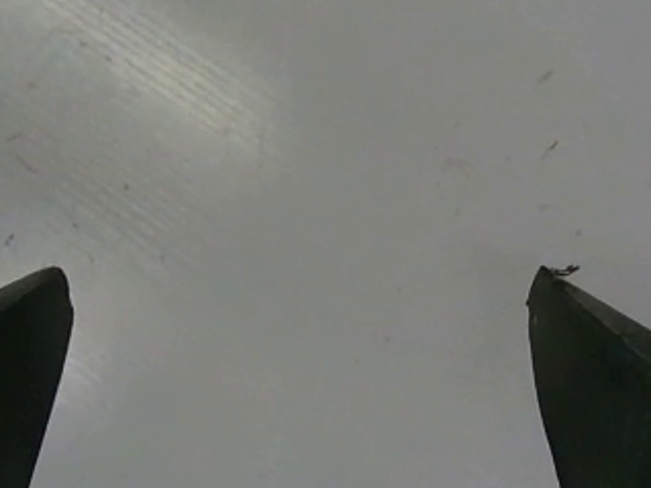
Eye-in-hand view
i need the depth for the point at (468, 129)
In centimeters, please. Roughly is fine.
39 cm

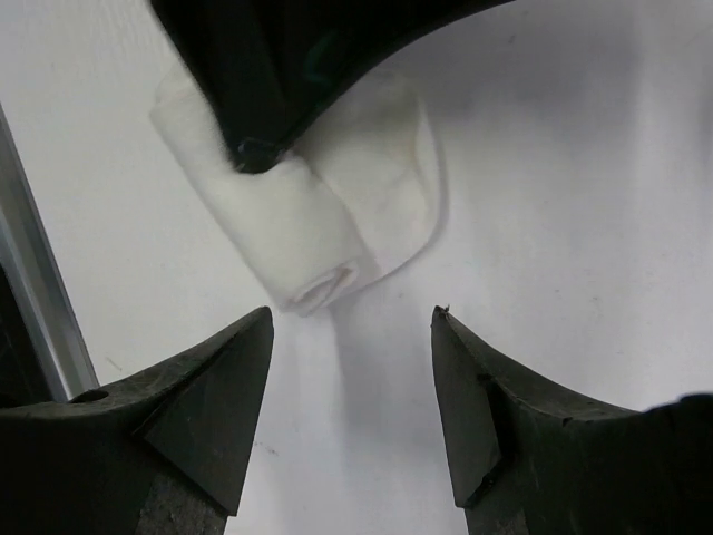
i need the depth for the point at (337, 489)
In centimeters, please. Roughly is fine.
24 cm

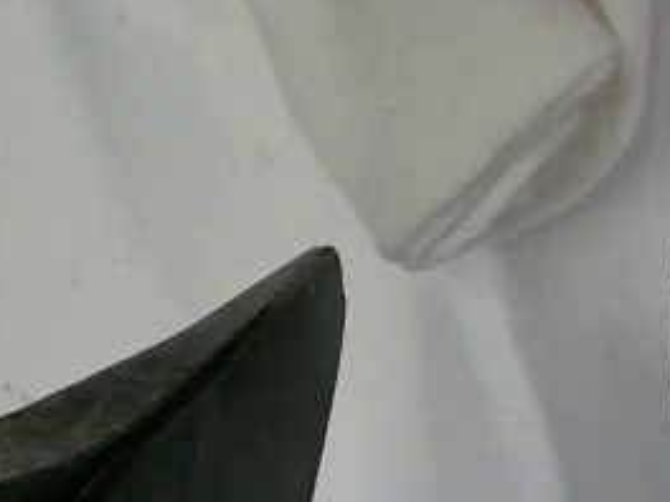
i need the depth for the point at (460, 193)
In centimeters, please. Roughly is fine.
14 cm

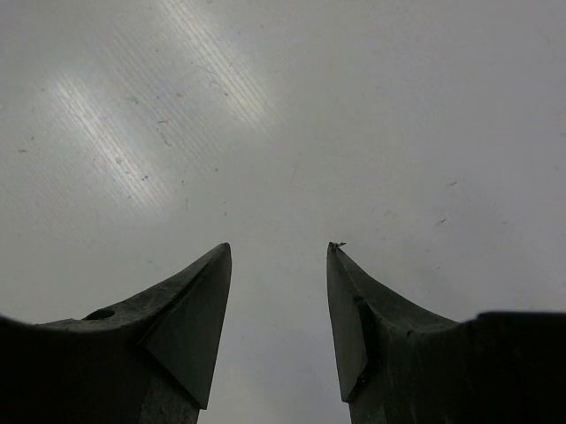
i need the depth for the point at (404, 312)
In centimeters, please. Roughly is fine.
8 cm

